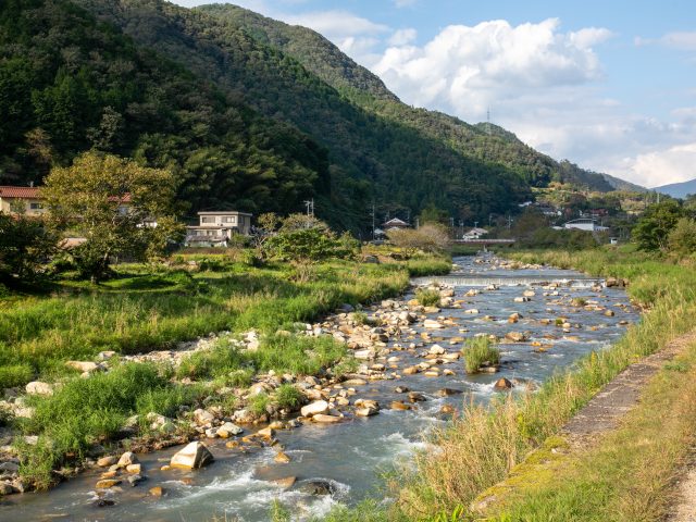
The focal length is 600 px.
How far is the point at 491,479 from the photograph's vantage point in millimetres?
7078

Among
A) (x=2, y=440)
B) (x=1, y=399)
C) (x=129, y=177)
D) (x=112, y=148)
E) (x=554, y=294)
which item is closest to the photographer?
(x=2, y=440)

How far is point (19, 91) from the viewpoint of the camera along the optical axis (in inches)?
2761

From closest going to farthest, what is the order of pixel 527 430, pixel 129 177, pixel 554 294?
pixel 527 430 → pixel 129 177 → pixel 554 294

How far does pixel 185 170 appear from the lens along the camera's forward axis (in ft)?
248

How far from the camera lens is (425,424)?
39.2 ft

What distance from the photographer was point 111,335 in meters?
17.2

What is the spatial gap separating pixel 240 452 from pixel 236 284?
17.9 meters

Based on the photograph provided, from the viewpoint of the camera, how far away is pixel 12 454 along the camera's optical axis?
996 cm

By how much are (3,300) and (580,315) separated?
23139 millimetres

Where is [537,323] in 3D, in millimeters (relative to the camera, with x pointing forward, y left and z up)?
(25391, -8008, -2639)

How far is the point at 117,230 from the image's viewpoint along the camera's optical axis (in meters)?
26.1

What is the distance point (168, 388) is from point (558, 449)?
8811mm

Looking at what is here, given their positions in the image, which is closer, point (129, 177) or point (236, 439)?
point (236, 439)

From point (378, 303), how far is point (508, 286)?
14833 millimetres

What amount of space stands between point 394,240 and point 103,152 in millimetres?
36326

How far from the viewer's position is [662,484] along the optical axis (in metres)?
5.80

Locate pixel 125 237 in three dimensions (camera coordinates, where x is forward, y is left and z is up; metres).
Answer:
(25.81, 9.54, 1.00)

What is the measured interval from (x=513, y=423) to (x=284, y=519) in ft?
10.9

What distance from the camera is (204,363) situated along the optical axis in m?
15.3

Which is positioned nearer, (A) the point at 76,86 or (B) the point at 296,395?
(B) the point at 296,395

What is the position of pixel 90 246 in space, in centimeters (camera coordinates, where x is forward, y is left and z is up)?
(2561, 1095, 62)

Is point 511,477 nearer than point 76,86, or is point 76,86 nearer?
point 511,477
